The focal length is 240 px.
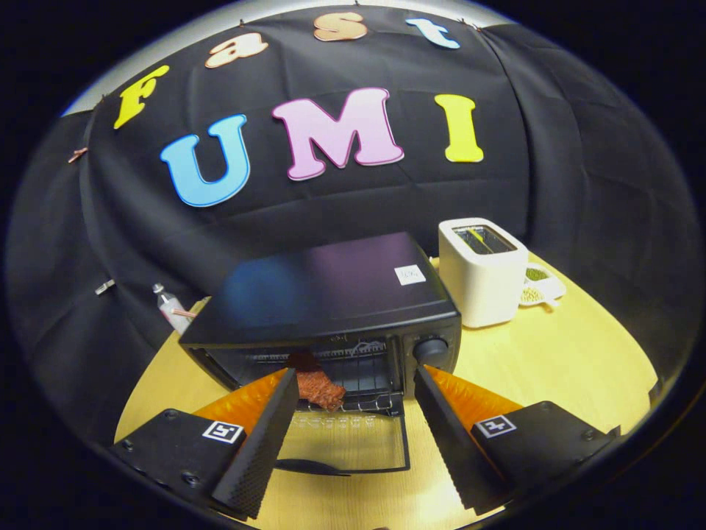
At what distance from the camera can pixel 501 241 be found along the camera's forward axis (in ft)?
1.185

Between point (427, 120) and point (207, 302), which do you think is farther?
point (427, 120)

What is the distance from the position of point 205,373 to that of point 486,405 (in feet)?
1.673

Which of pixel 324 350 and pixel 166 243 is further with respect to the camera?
pixel 166 243

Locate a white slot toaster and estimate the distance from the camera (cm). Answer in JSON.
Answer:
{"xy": [482, 271], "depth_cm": 31.8}

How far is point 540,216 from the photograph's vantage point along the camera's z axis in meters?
0.743

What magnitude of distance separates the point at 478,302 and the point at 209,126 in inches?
33.96

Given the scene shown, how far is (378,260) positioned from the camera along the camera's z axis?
0.296 m

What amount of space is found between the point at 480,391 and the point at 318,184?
0.672 m

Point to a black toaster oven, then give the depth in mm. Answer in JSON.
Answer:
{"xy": [331, 305], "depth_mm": 232}

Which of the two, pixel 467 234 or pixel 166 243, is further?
pixel 166 243

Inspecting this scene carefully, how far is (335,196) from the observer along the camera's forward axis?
669mm

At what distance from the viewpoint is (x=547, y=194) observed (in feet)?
2.228

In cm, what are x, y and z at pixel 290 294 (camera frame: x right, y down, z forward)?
(-7.1, 3.8, 26.6)

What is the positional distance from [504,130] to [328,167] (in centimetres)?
67.0

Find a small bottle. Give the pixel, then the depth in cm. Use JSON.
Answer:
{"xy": [170, 307], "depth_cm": 45.3}

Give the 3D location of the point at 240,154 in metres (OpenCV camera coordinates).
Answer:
(-0.324, -0.373, 0.577)

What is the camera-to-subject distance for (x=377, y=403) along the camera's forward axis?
0.252m

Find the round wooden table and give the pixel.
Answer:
[559, 361]

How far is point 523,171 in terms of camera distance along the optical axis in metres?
0.691

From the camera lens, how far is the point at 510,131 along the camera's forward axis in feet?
2.016
